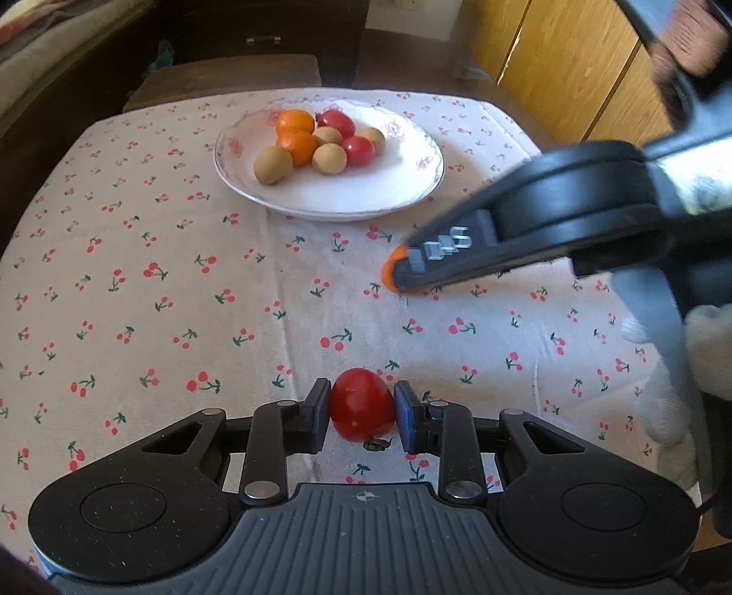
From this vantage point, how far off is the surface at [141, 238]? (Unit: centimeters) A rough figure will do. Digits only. 21
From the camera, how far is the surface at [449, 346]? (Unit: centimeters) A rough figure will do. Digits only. 20
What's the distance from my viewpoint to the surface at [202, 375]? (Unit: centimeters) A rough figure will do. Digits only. 17
